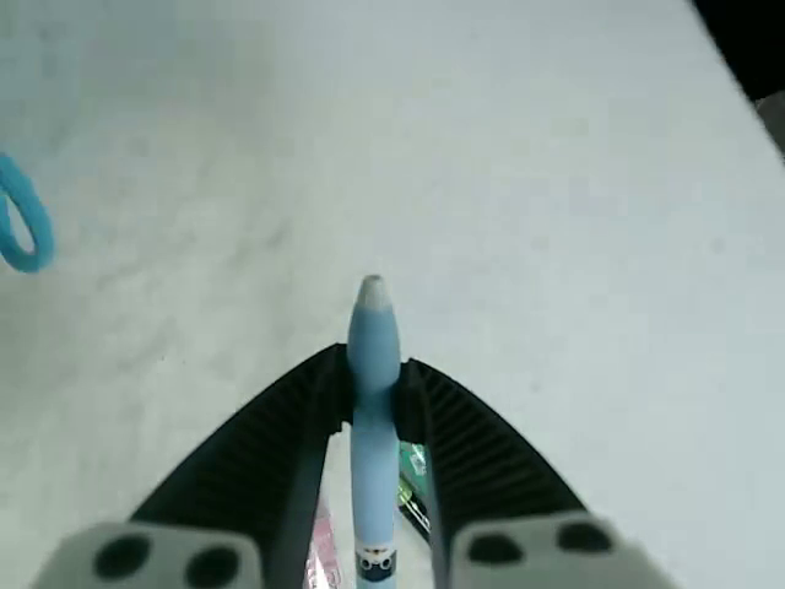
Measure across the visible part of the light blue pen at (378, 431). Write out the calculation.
Real size ≈ 1.1 cm
Opposite edges: (351, 431), (395, 431)
Size in pixels = 395 - 351 = 44 px
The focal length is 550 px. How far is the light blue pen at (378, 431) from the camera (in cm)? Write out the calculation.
Depth = focal length · real size / size in pixels = 550 · 1.1 / 44 = 13.8 cm
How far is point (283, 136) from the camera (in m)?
0.23
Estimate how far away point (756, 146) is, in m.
0.30
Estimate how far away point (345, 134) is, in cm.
23.3
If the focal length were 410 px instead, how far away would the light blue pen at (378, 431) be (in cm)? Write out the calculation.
Depth = focal length · real size / size in pixels = 410 · 1.1 / 44 = 10.3 cm
